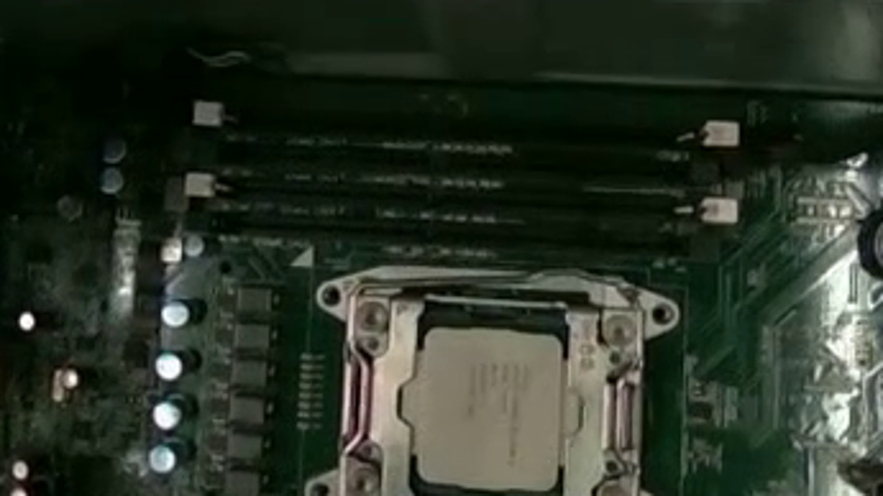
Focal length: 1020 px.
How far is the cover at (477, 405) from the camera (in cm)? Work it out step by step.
True span ≈ 8.3 cm
Edge pixels: (344, 401), (643, 412)
Apparent span = sqrt((643 - 344)^2 + (412 - 401)^2) = 299 px
Depth = focal length * true span / apparent span = 1020 * 8.3 / 299 = 28.3 cm
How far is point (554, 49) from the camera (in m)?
0.255
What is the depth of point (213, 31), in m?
0.271
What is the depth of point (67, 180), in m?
0.307
